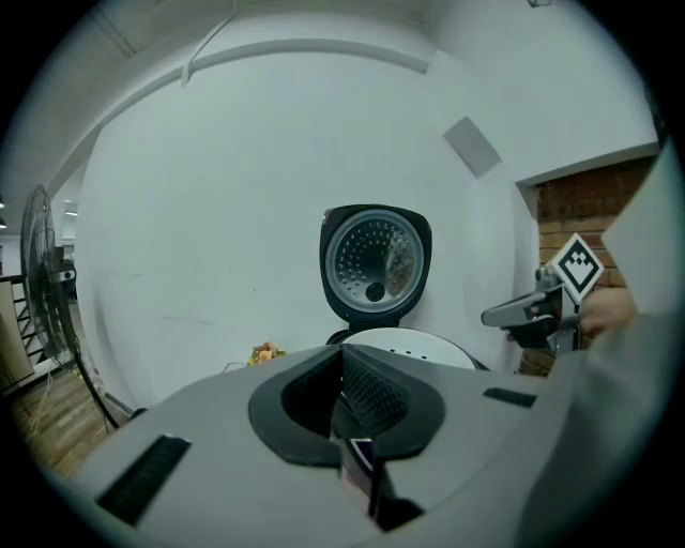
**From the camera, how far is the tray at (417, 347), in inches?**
12.2 in

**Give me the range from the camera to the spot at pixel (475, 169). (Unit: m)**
0.494 m

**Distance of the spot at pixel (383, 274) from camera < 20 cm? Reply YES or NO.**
NO

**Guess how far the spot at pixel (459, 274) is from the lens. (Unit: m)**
0.540 m

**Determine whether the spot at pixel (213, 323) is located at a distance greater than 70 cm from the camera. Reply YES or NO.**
NO

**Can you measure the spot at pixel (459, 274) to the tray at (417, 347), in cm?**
40.0 cm

